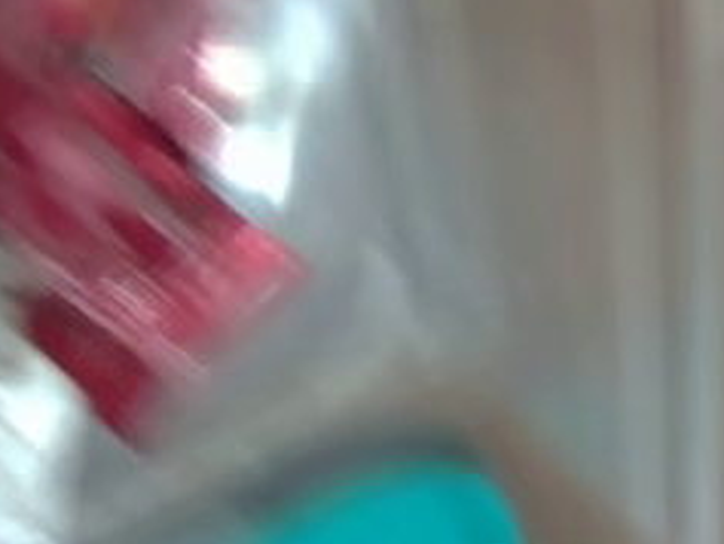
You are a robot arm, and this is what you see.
What distance separates the spot at pixel (181, 490) from the spot at pixel (343, 417)?
a. 4.4 cm
b. 2.1 cm
=> a. 4.4 cm
What distance separates the spot at pixel (74, 429) from the spot at pixel (346, 212)?
a. 2.5 cm
b. 4.4 cm
c. 7.8 cm
d. 1.4 cm
=> c. 7.8 cm
What distance separates the spot at pixel (661, 288) from the spot at pixel (438, 230)?
a. 4.8 cm
b. 18.5 cm
c. 36.2 cm
d. 9.4 cm
=> d. 9.4 cm
What depth does the camera see the spot at pixel (343, 417) at?
a. 37.8 cm
b. 53.3 cm
c. 75.2 cm
d. 26.8 cm
=> d. 26.8 cm
The spot at pixel (438, 230) further away than the spot at pixel (661, 288)?
a. Yes
b. No
=> b. No
Does the spot at pixel (74, 429) sit beyond the 41 cm mark from the camera?
a. Yes
b. No
=> b. No
What is the distance between the camera and the spot at pixel (346, 212)?
a. 24.0 cm
b. 41.7 cm
=> a. 24.0 cm
